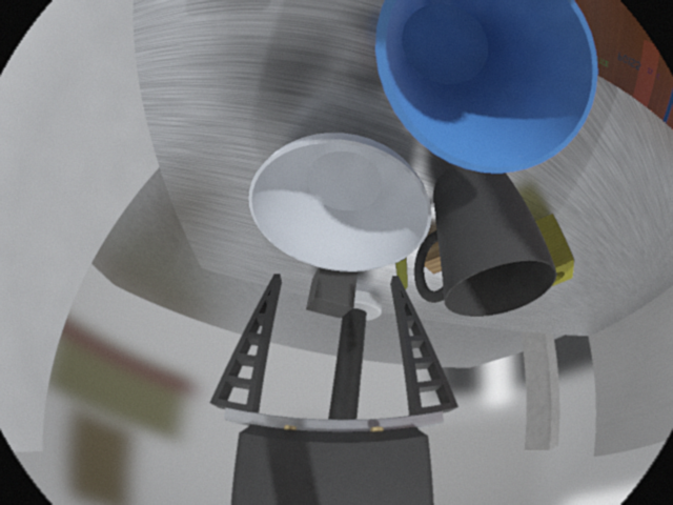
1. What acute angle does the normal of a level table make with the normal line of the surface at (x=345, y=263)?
79°
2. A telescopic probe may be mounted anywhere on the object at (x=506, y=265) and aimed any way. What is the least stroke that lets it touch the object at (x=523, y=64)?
4.5 cm
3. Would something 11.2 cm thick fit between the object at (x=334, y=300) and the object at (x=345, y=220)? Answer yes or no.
no
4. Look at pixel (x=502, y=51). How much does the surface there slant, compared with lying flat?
81°
